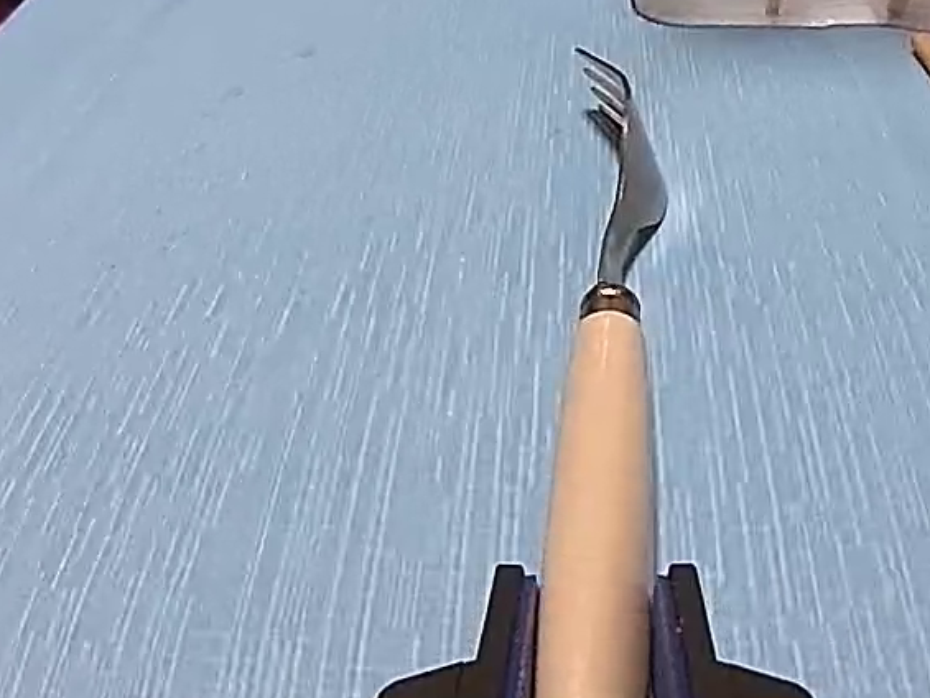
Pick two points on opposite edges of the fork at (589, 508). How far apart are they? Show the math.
Real span ≈ 1.4 cm
Edge pixels: (548, 506), (655, 512)
Apparent span = √((655 - 548)² + (512 - 506)²) = 107 px
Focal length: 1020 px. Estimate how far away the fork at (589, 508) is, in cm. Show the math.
Depth = focal length × real span / apparent span = 1020 × 1.4 / 107 = 13.3 cm
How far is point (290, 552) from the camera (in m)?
0.142
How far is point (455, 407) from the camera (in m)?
0.165
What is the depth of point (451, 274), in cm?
19.3
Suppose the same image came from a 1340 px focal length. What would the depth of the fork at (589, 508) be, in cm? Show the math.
Depth = focal length × real span / apparent span = 1340 × 1.4 / 107 = 17.5 cm
